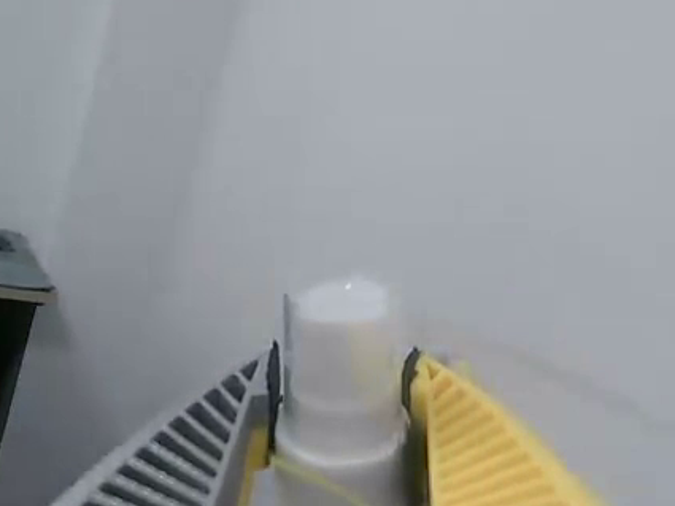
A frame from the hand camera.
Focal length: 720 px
Question: please estimate depth for the spot at pixel (332, 0)
Answer in a sentence.
Answer: That's 82.0 cm.

Question: Please report the distance between the lens and the spot at pixel (577, 260). Answer in a sentence.
Answer: The spot at pixel (577, 260) sits about 57.2 cm away.

Question: Find the distance between the spot at pixel (364, 151) and the camera. Tell me briefly.
Answer: Around 77.2 cm.

Question: The spot at pixel (640, 249) or the spot at pixel (11, 119): which one is nearer the camera? Answer in a sentence.
Answer: The spot at pixel (640, 249) is closer to the camera.

Question: The spot at pixel (80, 92) — depth? Tell me briefly.
Answer: 115.7 cm from the camera.

